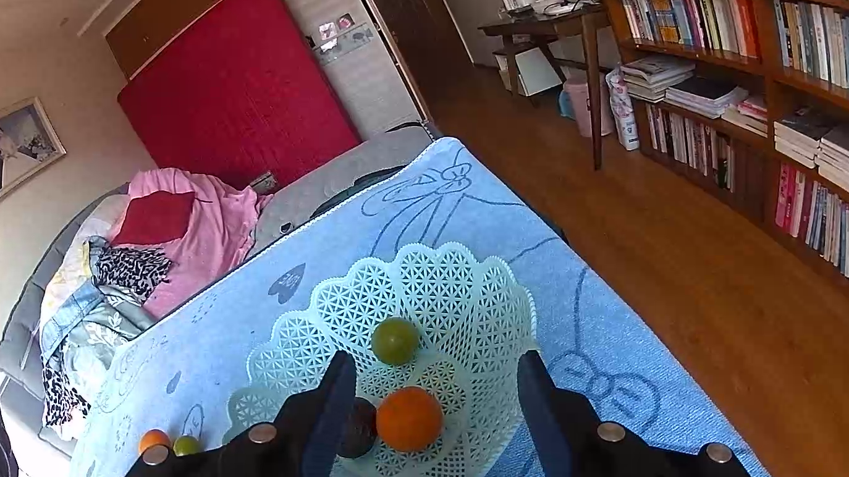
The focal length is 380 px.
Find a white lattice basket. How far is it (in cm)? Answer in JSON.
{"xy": [473, 316], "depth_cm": 25.7}
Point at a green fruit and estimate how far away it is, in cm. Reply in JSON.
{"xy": [394, 338], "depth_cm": 26.0}
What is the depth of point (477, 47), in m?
4.330
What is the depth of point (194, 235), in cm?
155.0
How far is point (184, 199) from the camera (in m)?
1.738
